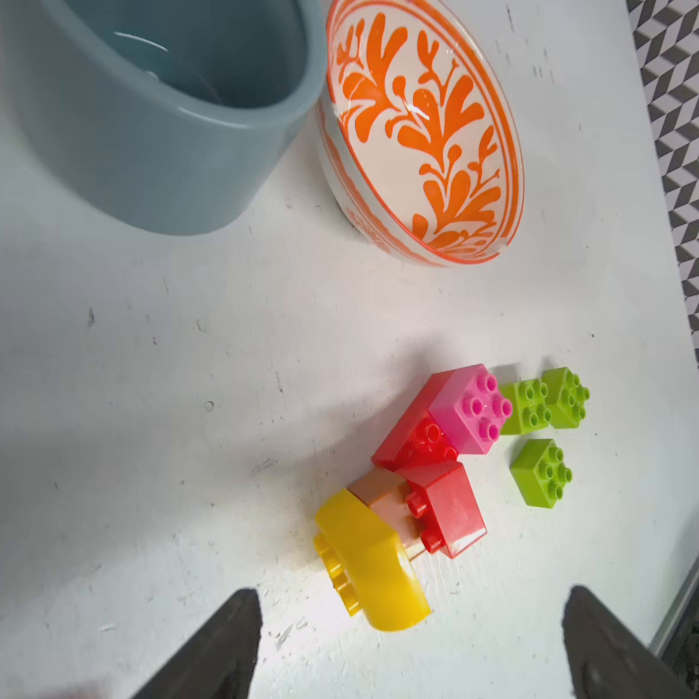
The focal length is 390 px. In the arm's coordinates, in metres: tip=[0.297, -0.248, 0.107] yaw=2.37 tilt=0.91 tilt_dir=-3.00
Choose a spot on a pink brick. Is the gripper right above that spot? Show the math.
Pink brick: at (469, 409)
Where the gripper would land: (262, 542)
Gap right in the picture: about 0.081 m
Gap up in the picture: about 0.055 m
Picture right, in the arm's axes = (cos(yaw), sin(yaw)) = (cos(2.37), sin(2.37)) = (-0.717, 0.697)
Picture up, in the arm's axes = (-sin(yaw), cos(yaw)) = (-0.697, -0.717)
Move = gap right * picture right + gap up * picture up = 0.081 * (-0.717, 0.697) + 0.055 * (-0.697, -0.717) = (-0.096, 0.017) m
New position = tip + move = (0.297, -0.248) + (-0.096, 0.017) = (0.201, -0.231) m
Distance to move = sqrt((-0.096)^2 + 0.017^2) = 0.097 m
Lined up (within 0.02 m)? 0.097 >= 0.02, so no
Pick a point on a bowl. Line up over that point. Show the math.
Bowl: at (418, 134)
Where the gripper would land: (262, 542)
Gap right in the picture: about 0.064 m
Gap up in the picture: about 0.199 m
Picture right, in the arm's axes = (cos(yaw), sin(yaw)) = (cos(2.37), sin(2.37)) = (-0.717, 0.697)
Picture up, in the arm's axes = (-sin(yaw), cos(yaw)) = (-0.697, -0.717)
Move = gap right * picture right + gap up * picture up = 0.064 * (-0.717, 0.697) + 0.199 * (-0.697, -0.717) = (-0.185, -0.098) m
New position = tip + move = (0.297, -0.248) + (-0.185, -0.098) = (0.112, -0.346) m
Distance to move = sqrt((-0.185)^2 + (-0.098)^2) = 0.209 m
Already lined up (within 0.02 m)? 0.209 >= 0.02, so no
